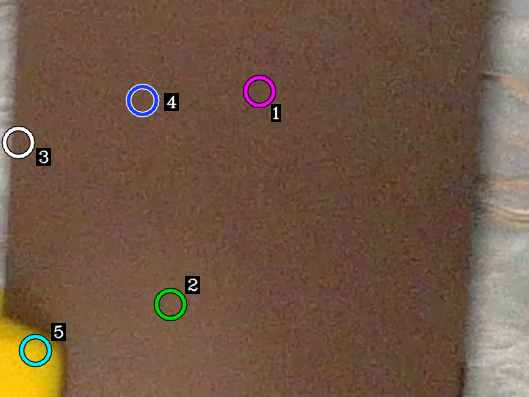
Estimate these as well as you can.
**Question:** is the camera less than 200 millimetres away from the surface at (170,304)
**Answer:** Yep

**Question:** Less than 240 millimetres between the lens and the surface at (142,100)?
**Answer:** Yep

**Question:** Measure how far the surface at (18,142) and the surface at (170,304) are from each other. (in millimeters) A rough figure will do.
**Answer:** 48 millimetres

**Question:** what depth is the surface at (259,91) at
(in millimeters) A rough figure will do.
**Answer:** 156 millimetres

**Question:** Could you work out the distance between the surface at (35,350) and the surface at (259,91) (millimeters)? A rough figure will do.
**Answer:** 72 millimetres

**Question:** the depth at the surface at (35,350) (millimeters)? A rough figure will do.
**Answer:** 154 millimetres

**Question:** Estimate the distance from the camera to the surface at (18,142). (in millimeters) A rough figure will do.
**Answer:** 156 millimetres

